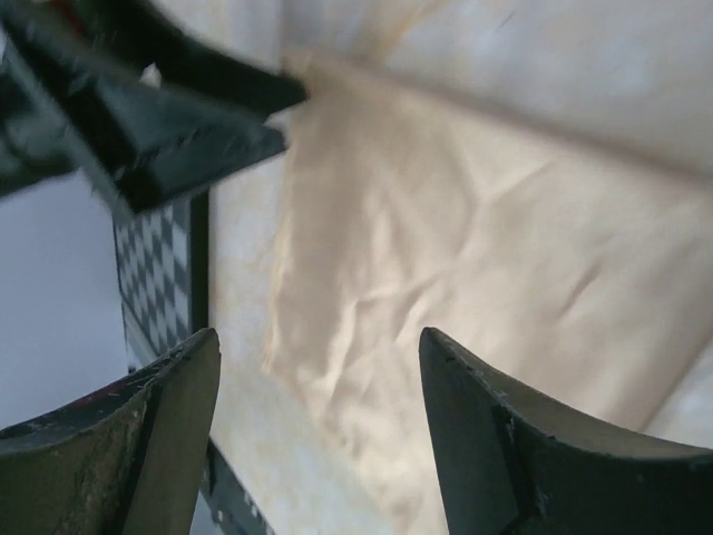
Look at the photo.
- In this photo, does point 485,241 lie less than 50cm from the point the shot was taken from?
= Yes
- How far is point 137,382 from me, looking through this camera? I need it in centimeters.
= 9.7
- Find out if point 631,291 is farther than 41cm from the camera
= No
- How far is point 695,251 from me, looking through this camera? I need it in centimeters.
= 15.1
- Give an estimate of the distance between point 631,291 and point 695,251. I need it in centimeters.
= 2.4
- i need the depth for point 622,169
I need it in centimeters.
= 16.3
